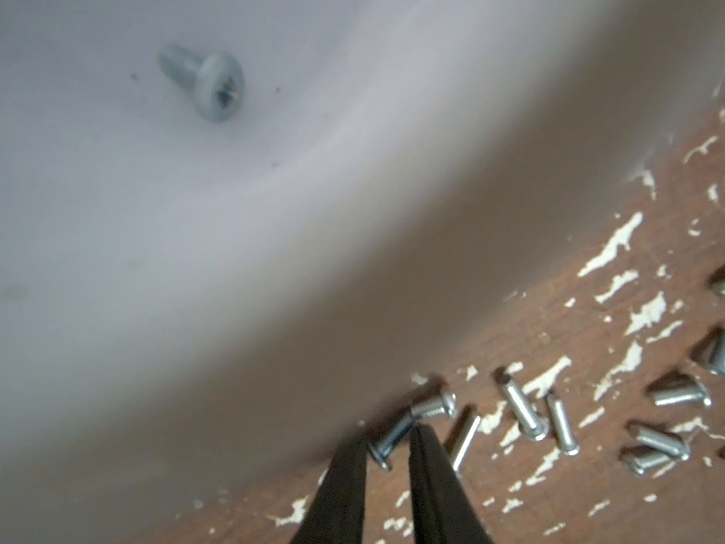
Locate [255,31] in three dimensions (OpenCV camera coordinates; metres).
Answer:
(-0.020, -0.042, 0.058)

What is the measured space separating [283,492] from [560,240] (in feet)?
0.365

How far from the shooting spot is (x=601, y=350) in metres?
0.098

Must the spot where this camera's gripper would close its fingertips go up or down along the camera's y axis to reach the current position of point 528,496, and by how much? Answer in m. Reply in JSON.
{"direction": "down", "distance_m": 0.033}

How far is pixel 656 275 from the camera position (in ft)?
0.299

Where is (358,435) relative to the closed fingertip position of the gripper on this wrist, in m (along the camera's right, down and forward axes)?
(-0.008, -0.002, 0.001)

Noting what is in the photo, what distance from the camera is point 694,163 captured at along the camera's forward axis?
0.081 metres

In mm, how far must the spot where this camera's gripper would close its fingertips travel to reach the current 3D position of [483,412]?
34

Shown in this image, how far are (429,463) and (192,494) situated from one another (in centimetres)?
7.2

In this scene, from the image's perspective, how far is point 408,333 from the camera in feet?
0.284

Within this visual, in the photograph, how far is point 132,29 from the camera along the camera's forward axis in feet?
0.186

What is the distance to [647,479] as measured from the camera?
0.410 feet

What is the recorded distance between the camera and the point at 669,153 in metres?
0.079

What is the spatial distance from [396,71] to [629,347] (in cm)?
11.2

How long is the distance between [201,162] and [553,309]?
101mm

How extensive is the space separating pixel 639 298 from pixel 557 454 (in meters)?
0.062

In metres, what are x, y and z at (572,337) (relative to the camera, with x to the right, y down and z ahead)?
(0.068, 0.020, 0.095)

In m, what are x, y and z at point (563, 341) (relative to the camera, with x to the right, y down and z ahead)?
(0.065, 0.021, 0.095)

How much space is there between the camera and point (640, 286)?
9.2cm

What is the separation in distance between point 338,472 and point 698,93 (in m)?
0.131

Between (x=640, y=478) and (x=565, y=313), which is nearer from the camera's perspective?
(x=565, y=313)

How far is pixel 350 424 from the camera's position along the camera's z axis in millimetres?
94

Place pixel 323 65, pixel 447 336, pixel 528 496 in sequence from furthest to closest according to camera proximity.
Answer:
pixel 528 496 → pixel 447 336 → pixel 323 65

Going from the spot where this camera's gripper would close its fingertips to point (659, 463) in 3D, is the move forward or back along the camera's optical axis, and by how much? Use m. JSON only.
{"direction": "forward", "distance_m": 0.019}

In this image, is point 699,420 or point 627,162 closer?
point 627,162

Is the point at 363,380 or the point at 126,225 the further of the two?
the point at 363,380

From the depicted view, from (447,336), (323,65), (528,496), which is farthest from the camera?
(528,496)
